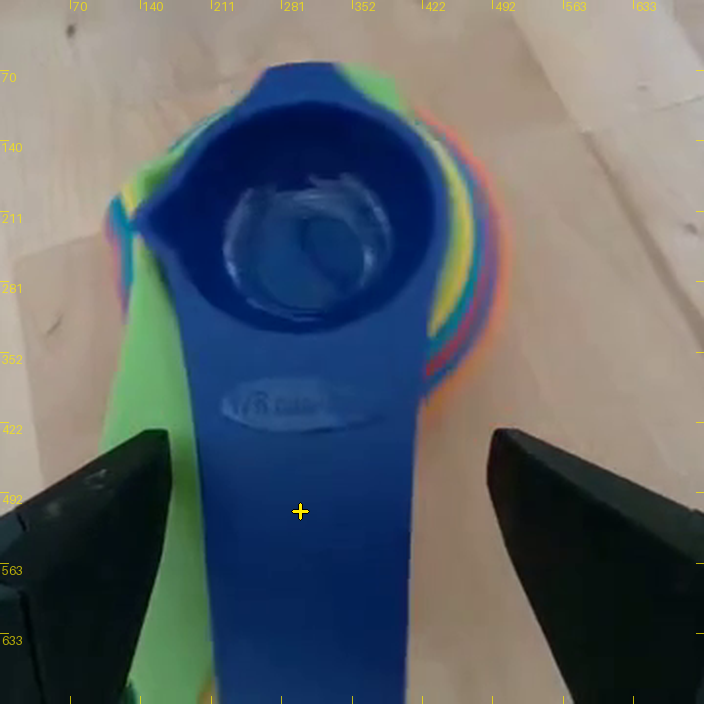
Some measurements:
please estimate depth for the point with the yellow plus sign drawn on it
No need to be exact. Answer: 11 cm
